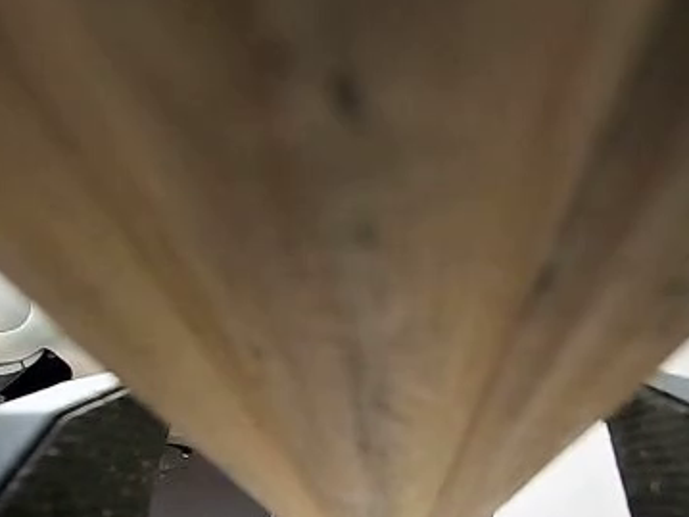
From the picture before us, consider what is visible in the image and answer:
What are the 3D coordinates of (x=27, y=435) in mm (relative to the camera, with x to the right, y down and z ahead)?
(-36, 21, 69)

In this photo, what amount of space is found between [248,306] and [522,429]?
37 mm

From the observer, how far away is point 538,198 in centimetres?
4.5

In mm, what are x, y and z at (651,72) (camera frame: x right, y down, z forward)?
(21, -13, 40)

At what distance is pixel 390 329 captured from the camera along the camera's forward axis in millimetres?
54

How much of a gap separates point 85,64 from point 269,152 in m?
0.01

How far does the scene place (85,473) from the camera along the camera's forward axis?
2.92 inches

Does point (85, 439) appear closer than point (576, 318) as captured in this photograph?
No

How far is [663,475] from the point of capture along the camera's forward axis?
2.85 inches

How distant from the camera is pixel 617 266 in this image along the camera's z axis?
0.05m

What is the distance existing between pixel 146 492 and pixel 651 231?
7.9 cm

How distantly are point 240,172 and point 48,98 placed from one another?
0.01 metres

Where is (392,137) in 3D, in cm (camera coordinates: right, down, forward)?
(0.4, -0.8, 4.3)

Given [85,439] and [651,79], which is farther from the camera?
[85,439]

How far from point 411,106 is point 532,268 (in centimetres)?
1.7

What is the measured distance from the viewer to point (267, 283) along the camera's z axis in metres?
0.05

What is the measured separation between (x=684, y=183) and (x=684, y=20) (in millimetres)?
12

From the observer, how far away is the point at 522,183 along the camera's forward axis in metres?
0.04

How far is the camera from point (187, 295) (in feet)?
0.18

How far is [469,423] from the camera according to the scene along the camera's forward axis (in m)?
0.07
